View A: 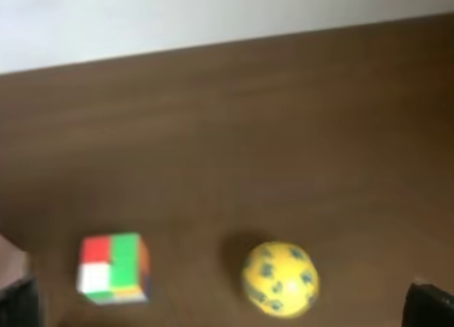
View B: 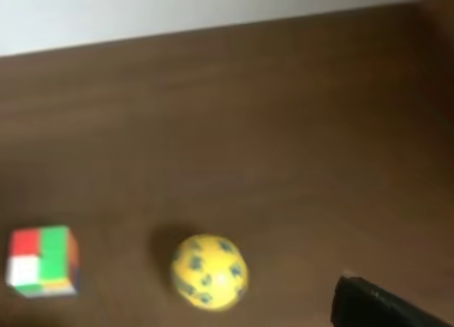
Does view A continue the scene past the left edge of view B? yes
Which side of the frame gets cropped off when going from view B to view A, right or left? right
